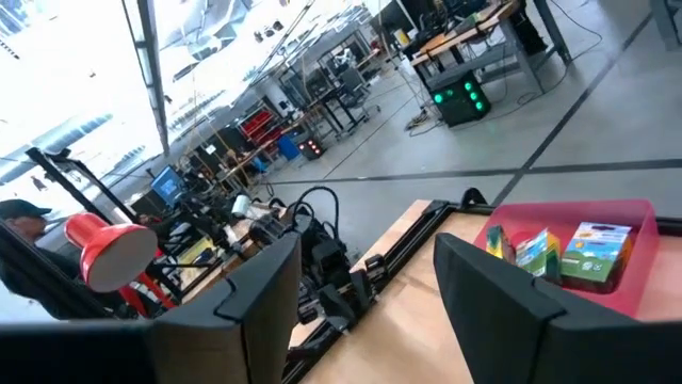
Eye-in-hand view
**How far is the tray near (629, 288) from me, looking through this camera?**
0.44 meters

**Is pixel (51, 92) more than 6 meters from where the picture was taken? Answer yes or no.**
no

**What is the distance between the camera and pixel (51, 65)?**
3.13 meters

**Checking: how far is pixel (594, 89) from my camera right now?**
2.69 meters

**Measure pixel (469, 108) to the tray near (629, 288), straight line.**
3.48 meters

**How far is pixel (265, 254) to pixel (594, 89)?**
3.39 meters

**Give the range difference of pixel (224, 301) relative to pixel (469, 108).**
-3.56 meters

